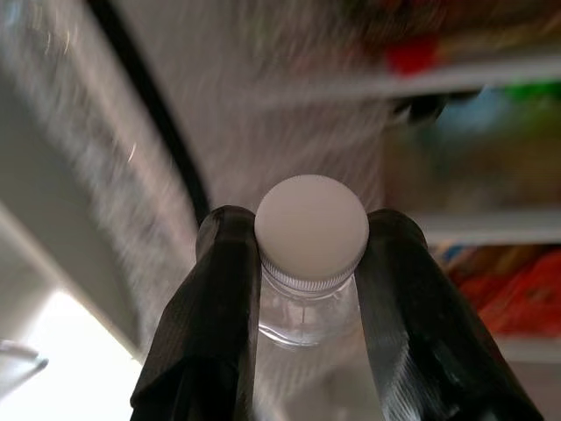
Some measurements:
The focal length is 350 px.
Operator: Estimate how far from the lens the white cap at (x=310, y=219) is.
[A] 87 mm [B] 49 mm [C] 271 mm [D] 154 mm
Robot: A
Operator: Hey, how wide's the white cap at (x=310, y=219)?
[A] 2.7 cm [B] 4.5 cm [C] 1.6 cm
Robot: A
